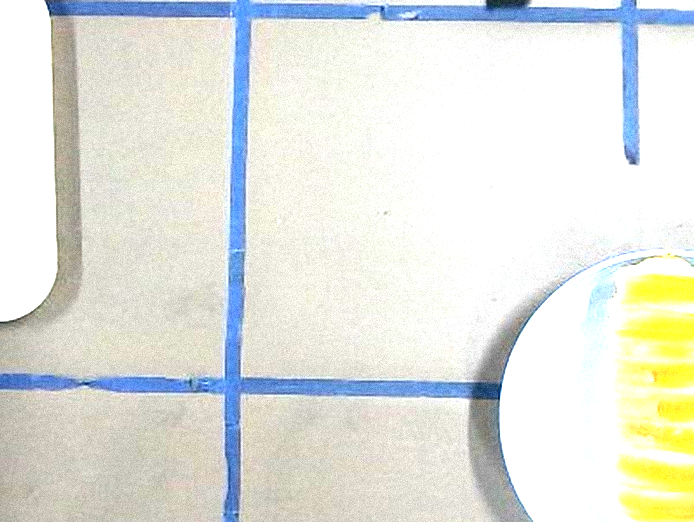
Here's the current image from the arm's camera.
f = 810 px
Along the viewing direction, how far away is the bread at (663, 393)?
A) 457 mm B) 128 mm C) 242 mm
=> A
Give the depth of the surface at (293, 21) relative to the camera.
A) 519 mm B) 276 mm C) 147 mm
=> A
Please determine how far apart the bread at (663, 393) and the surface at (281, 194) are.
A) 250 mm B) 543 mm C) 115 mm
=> A
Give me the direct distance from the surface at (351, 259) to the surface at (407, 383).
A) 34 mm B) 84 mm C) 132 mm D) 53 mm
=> B
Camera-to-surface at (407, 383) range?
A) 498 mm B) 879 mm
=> A
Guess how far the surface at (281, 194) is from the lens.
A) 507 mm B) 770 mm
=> A
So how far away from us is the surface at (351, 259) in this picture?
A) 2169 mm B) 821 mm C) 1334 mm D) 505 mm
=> D
